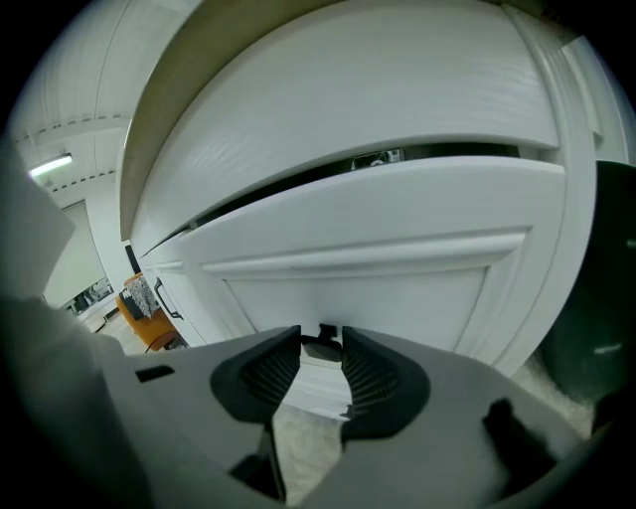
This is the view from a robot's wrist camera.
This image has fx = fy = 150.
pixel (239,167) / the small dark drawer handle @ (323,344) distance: 129 millimeters
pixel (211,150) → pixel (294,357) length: 157 millimeters
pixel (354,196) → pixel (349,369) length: 114 millimeters
